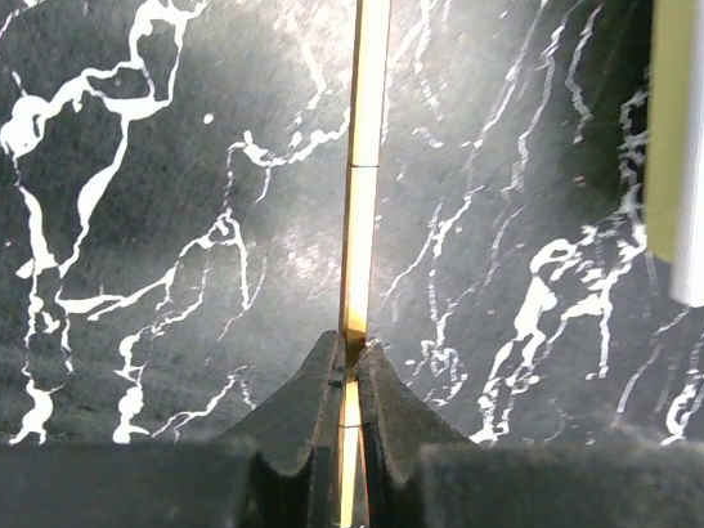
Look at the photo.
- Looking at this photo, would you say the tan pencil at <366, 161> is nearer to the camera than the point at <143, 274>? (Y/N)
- Y
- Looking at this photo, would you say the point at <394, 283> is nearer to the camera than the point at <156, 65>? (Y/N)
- N
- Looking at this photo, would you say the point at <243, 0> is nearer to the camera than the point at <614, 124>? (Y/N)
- Y
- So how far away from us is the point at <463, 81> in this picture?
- Roughly 21.7cm
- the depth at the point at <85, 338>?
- Roughly 21.0cm
